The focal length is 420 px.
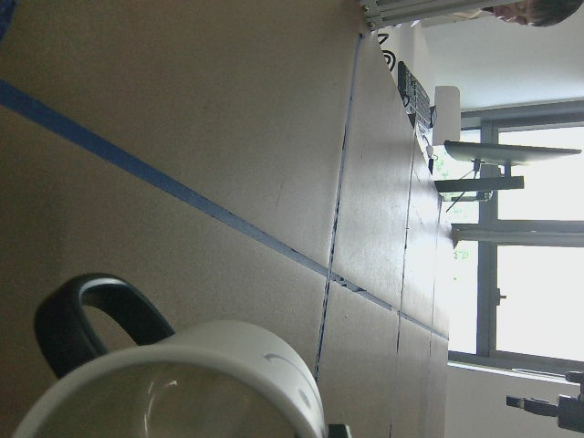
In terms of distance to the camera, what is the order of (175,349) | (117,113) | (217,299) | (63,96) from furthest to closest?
1. (217,299)
2. (117,113)
3. (63,96)
4. (175,349)

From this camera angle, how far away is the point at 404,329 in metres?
0.849

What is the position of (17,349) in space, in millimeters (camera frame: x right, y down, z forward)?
(-122, 57, 187)

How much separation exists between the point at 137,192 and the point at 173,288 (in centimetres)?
6.8

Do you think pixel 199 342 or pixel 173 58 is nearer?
pixel 199 342

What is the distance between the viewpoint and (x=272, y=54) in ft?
1.243

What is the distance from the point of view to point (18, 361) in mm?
188

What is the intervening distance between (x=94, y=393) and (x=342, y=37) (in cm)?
50.5

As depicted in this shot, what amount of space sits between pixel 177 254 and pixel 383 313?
512 millimetres

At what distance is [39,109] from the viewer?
0.194 m

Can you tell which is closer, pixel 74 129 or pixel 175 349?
pixel 175 349

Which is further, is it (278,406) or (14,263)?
(14,263)

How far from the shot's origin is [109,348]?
0.226 meters

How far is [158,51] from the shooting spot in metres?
0.258

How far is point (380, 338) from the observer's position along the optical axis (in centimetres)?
70.5

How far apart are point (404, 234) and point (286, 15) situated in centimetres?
53.8

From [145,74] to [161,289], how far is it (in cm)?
13.0

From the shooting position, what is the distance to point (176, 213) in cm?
27.4

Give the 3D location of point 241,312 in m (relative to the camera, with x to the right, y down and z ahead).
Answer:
(-0.041, 0.074, 0.343)

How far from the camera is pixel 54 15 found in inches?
7.84

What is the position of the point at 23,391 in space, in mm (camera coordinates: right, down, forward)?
(-121, 77, 190)

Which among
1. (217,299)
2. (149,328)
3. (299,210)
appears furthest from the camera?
(299,210)

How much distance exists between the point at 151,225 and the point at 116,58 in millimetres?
96
